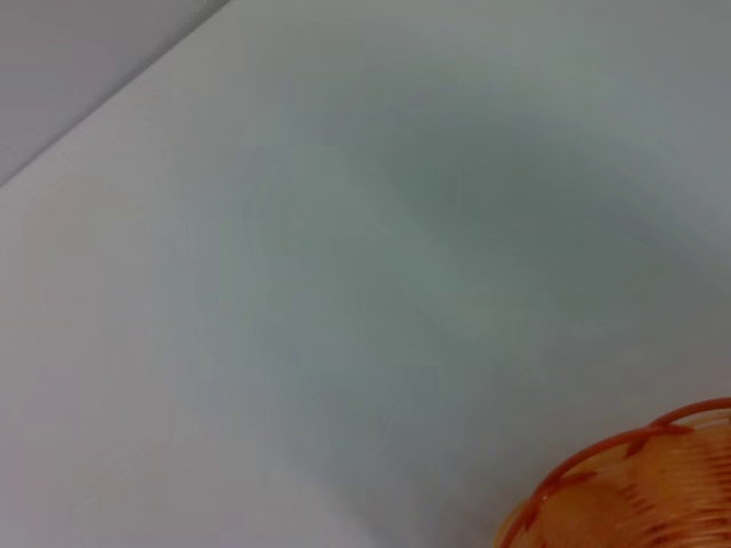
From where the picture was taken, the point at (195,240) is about 0.285 metres away.
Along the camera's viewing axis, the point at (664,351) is 0.252 metres out.
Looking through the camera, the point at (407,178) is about 0.290 metres away.
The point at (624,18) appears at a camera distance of 0.322 metres.
